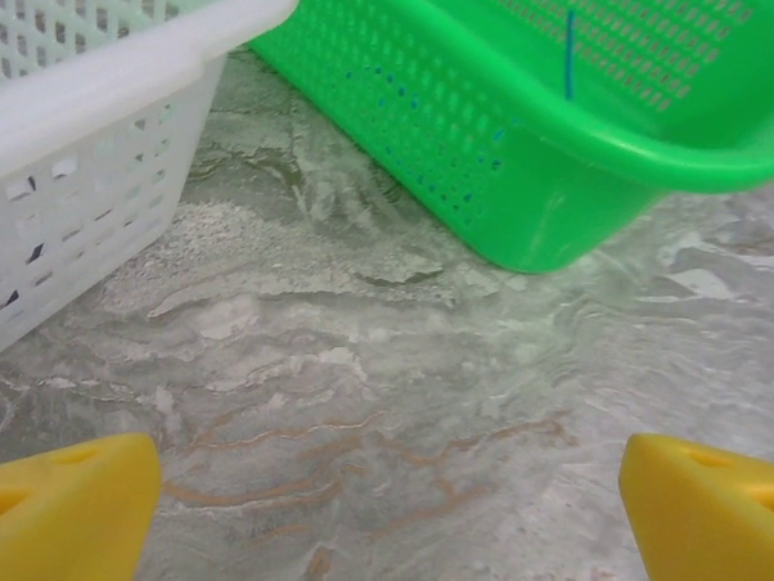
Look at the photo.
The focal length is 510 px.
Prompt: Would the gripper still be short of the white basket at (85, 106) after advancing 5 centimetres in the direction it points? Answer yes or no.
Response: no

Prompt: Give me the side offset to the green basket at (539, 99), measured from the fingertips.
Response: right 4.1 centimetres

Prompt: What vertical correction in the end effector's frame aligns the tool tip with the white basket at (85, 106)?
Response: up 6.1 centimetres

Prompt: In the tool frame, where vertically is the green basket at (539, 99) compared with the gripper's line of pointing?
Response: up 5.5 centimetres

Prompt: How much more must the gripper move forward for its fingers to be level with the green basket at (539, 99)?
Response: 7.8 centimetres

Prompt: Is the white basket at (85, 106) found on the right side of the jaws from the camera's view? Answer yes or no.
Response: no

